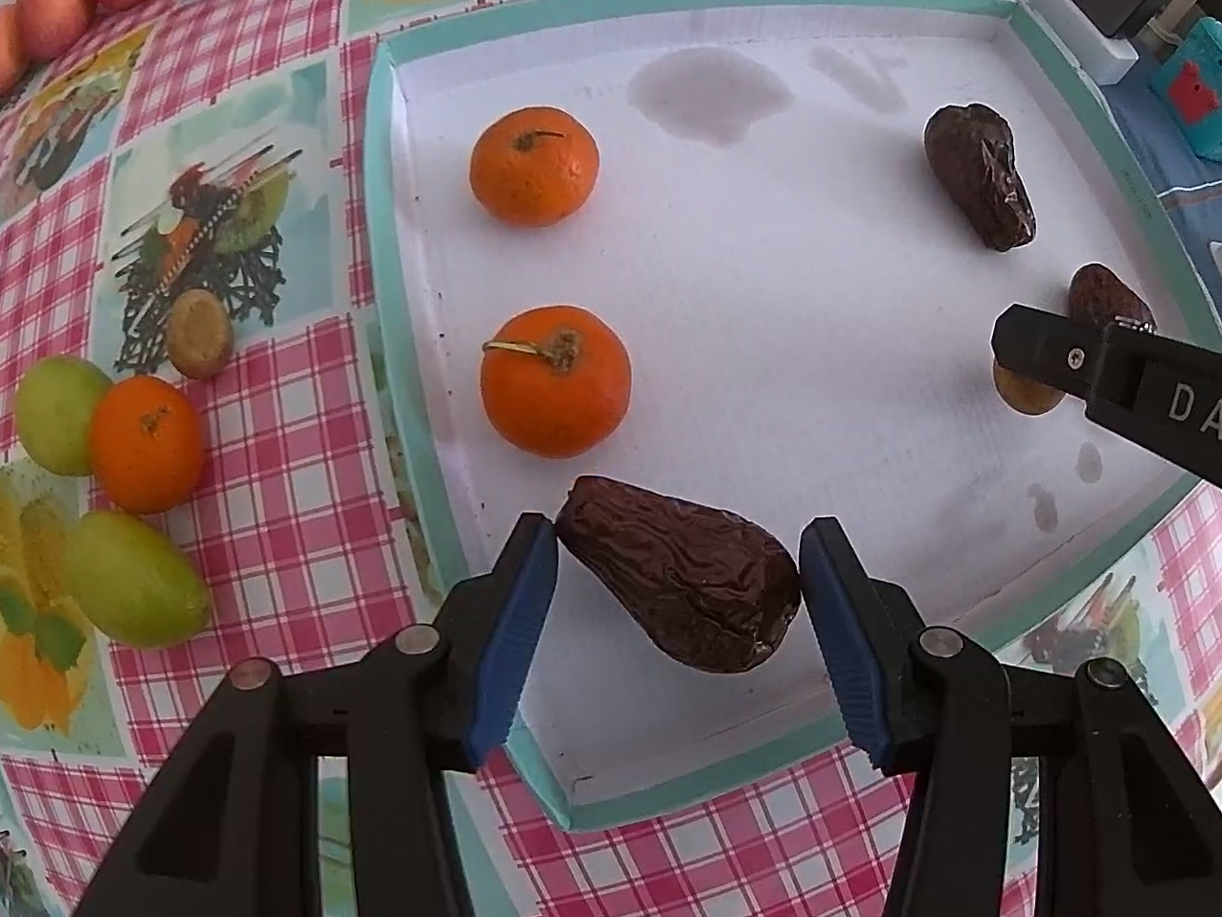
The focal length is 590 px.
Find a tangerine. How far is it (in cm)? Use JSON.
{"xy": [553, 369], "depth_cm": 12.6}
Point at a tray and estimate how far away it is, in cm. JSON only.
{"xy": [786, 274], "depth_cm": 17.7}
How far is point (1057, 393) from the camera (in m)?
0.15
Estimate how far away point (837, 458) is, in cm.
16.1
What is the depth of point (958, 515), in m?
0.16
